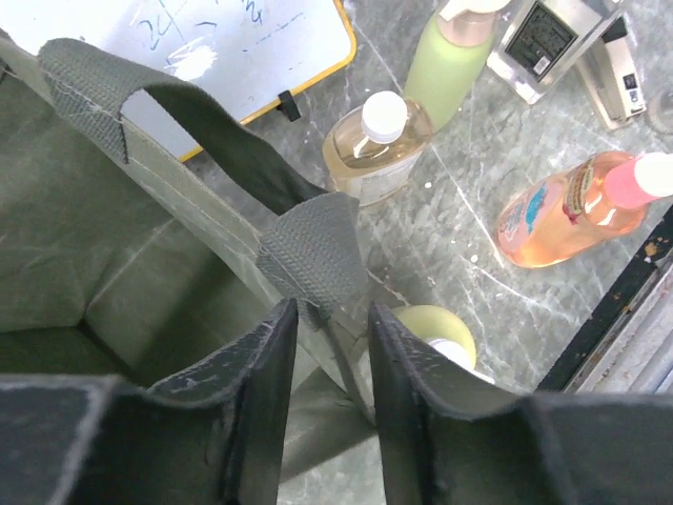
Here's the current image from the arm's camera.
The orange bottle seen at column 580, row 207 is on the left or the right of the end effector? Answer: right
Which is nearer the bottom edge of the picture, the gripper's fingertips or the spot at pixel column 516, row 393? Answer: the spot at pixel column 516, row 393
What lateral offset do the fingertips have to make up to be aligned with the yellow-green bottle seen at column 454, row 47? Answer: right: 92 mm
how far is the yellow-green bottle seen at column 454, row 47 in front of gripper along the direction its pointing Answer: around 260 mm
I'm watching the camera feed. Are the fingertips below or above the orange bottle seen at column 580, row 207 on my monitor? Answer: below
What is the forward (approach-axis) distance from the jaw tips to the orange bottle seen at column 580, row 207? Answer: around 131 mm
